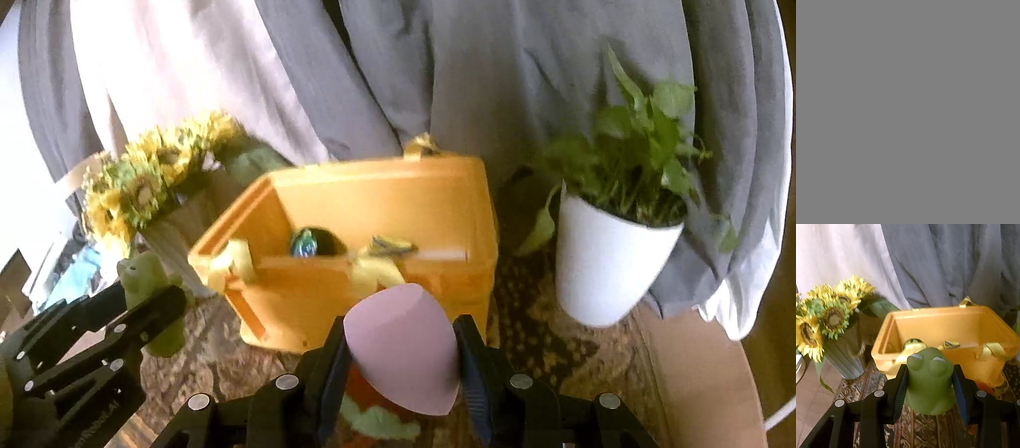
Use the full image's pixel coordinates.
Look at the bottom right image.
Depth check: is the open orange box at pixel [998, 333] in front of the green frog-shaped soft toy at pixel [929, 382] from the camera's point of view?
No.

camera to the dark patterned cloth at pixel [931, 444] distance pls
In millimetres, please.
202 millimetres.

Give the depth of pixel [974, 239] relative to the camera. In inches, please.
10.8 inches.

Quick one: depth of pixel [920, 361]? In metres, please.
0.103 metres.

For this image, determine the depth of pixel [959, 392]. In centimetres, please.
8.2 centimetres.

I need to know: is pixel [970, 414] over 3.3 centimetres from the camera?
Yes.

